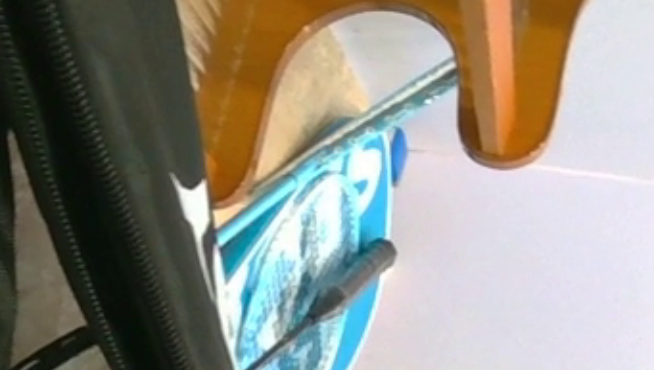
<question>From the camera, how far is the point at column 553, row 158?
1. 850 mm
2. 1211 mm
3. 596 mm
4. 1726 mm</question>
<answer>1</answer>
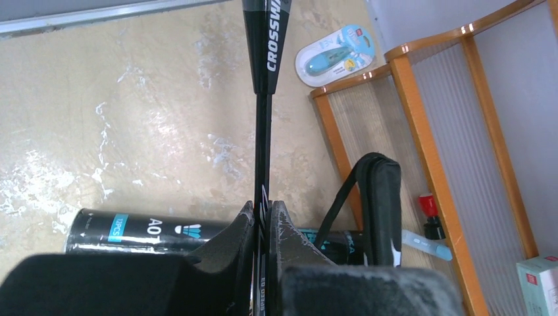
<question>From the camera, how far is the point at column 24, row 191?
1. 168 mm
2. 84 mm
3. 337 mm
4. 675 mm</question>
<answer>3</answer>
